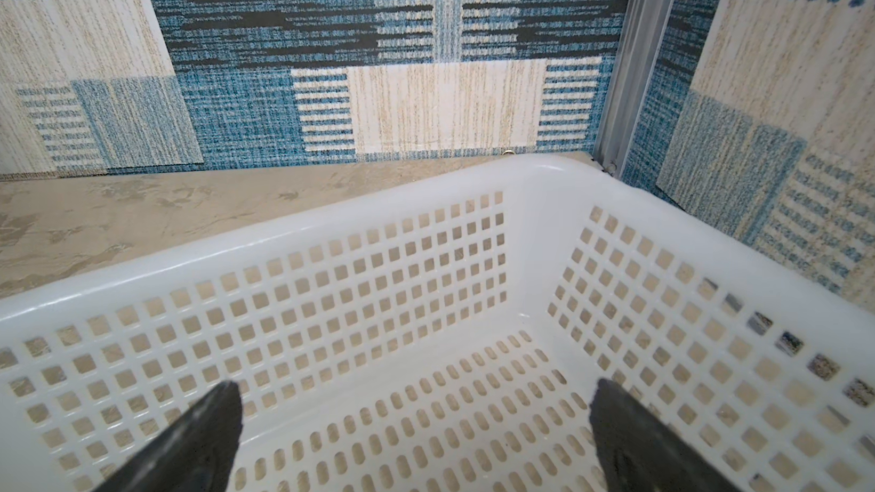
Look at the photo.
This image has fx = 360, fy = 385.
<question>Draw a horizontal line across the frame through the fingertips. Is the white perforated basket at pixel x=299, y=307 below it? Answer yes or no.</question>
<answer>No.</answer>
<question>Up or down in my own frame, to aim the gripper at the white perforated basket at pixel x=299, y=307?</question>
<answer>Down.</answer>
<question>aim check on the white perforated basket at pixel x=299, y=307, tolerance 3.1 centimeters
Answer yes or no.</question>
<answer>No.</answer>
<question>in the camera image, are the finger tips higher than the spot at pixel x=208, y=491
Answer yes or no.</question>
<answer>Yes.</answer>
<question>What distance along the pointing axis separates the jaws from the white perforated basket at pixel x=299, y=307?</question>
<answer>3.4 inches.</answer>
